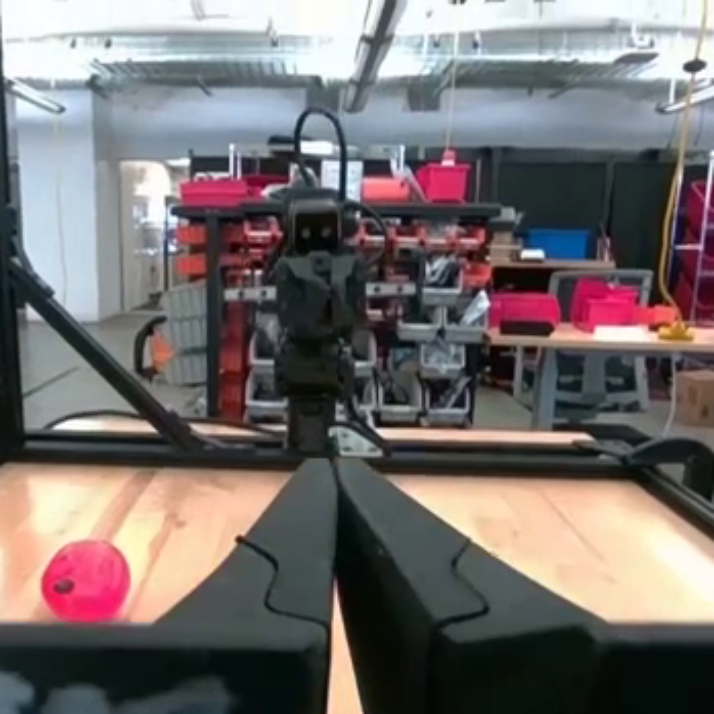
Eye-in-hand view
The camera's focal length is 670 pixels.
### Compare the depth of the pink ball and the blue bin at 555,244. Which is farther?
The blue bin lies farther out.

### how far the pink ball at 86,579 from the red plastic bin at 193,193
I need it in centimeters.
About 239.5 cm apart.

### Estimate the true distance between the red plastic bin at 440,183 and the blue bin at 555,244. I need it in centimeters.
181.2 cm or so.

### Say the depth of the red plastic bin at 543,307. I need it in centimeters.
Maybe 243.5 cm.

